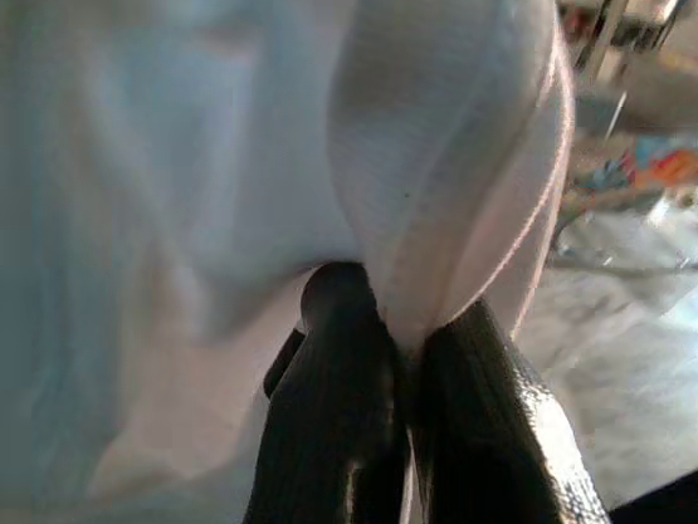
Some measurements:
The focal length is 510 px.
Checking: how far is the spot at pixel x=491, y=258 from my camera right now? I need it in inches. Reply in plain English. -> 2.4 inches from the camera.
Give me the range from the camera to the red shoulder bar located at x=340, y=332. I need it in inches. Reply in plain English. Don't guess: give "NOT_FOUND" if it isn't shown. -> NOT_FOUND
